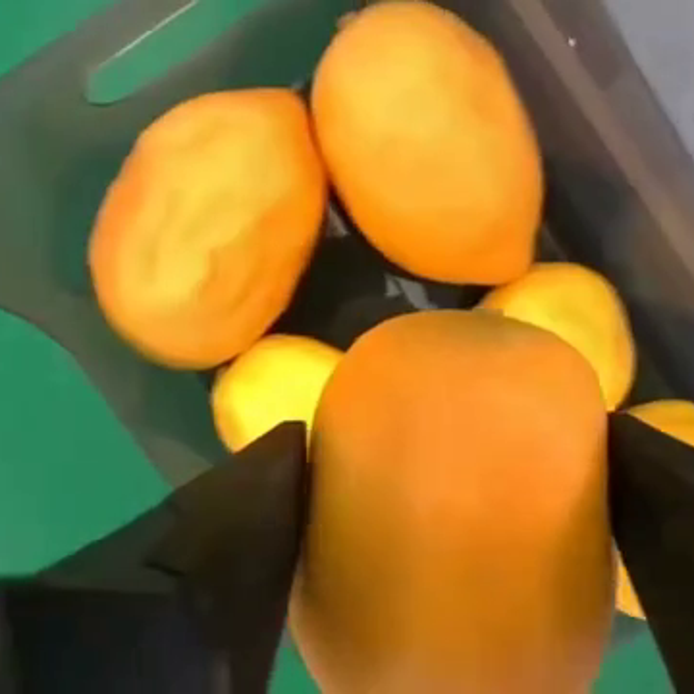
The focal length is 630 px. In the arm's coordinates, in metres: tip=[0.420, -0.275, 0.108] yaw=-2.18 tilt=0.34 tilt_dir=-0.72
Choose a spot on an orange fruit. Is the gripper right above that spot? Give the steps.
Orange fruit: at (455, 494)
Spot straight below the gripper: (440, 450)
Gap right in the image ~ -0.001 m
Gap up in the image ~ 0.000 m
Image right, in the arm's axes = (cos(yaw), sin(yaw)) = (cos(-2.18), sin(-2.18)) = (-0.572, -0.820)
Image up, in the arm's axes = (-sin(yaw), cos(yaw)) = (0.820, -0.572)
Move = gap right * image right + gap up * image up = -0.001 * (-0.572, -0.820) + 0.000 * (0.820, -0.572) = (0.001, 0.001) m
Target = tip + move = (0.420, -0.275) + (0.001, 0.001) = (0.421, -0.274) m
Length of the move = sqrt(0.001**2 + 0.001**2) = 0.001 m
Lined up (within 0.02 m)? 0.001 < 0.02, so yes
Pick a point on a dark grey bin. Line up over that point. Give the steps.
Dark grey bin: at (18, 176)
Spot straight below the gripper: (440, 450)
Gap right in the image ~ -0.128 m
Gap up in the image ~ 0.072 m
Image right, in the arm's axes = (cos(yaw), sin(yaw)) = (cos(-2.18), sin(-2.18)) = (-0.572, -0.820)
Image up, in the arm's axes = (-sin(yaw), cos(yaw)) = (0.820, -0.572)
Move = gap right * image right + gap up * image up = -0.128 * (-0.572, -0.820) + 0.072 * (0.820, -0.572) = (0.132, 0.064) m
Target = tip + move = (0.420, -0.275) + (0.132, 0.064) = (0.552, -0.211) m
Length of the move = sqrt(0.132**2 + 0.064**2) = 0.147 m
Lined up to begin with (within 0.02 m)? 0.147 >= 0.02, so no
